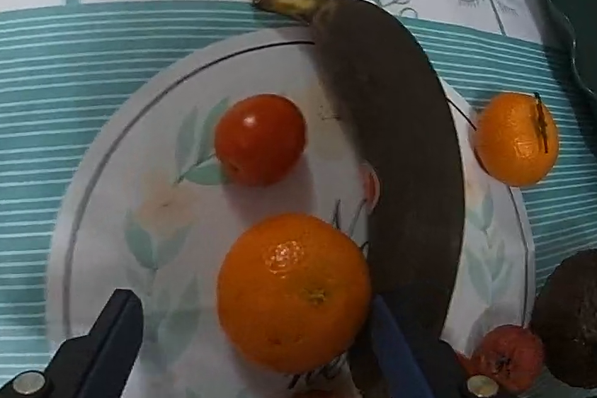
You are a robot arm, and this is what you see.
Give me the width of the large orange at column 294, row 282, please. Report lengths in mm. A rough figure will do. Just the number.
41
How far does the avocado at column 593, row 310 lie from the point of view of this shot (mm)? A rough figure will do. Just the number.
124
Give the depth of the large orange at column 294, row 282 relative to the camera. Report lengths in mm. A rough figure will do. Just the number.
108
